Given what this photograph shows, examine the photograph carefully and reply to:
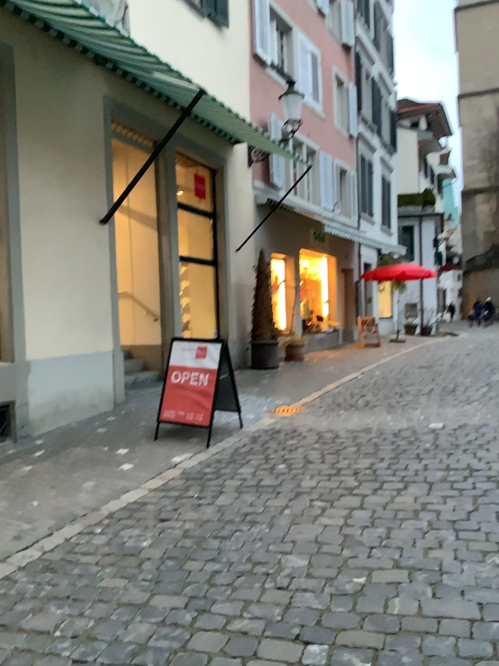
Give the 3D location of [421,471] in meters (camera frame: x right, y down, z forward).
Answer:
(1.23, 1.03, 3.92)

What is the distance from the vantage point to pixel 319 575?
262 cm

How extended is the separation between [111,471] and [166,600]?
2180 millimetres

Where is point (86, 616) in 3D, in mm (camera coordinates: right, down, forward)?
(-734, 1312, 2484)

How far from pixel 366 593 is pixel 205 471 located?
7.25ft

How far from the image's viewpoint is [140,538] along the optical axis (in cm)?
325

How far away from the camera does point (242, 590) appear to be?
2.55m

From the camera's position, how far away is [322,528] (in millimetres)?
3139

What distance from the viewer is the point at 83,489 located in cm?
418

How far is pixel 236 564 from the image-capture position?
2805mm

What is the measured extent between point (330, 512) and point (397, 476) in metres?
0.76

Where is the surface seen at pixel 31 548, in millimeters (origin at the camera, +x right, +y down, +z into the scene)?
(-1285, 1320, 3256)

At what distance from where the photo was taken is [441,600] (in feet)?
7.50

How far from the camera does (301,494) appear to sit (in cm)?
372

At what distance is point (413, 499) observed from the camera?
11.2 ft
